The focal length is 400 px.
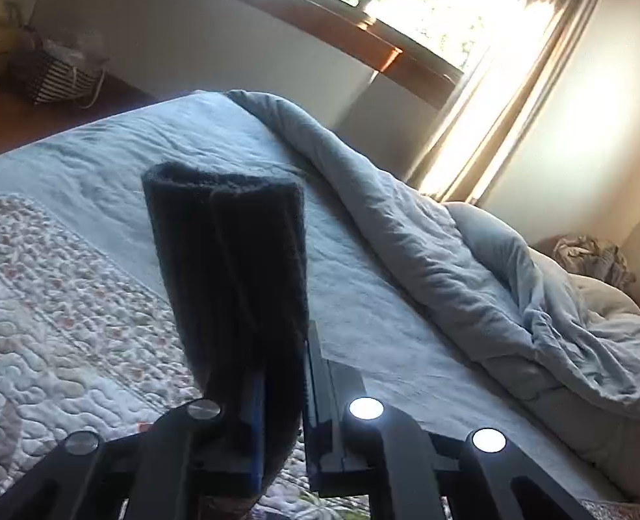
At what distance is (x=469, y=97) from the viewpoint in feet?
4.865

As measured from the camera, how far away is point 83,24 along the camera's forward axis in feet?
5.126

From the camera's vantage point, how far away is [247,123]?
3.696ft

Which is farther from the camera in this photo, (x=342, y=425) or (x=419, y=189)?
(x=419, y=189)

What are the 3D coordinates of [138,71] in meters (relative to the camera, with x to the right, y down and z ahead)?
(-0.895, -0.937, 1.675)

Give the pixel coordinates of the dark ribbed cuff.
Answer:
(227, 254)

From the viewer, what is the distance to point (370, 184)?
3.367ft

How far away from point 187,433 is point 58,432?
13.26 inches

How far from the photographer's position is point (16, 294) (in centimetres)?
36.2

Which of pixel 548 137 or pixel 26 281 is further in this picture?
pixel 548 137

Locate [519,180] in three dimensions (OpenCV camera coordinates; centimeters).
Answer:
(92.5, -34.8, 164.8)

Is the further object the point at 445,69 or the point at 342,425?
the point at 445,69

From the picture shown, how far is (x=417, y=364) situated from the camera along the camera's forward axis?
741mm

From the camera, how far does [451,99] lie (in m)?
1.516

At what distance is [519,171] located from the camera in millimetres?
1624

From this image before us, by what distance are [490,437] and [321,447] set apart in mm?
33

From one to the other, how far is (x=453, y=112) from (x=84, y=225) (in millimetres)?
1466

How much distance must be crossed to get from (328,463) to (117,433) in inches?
14.04
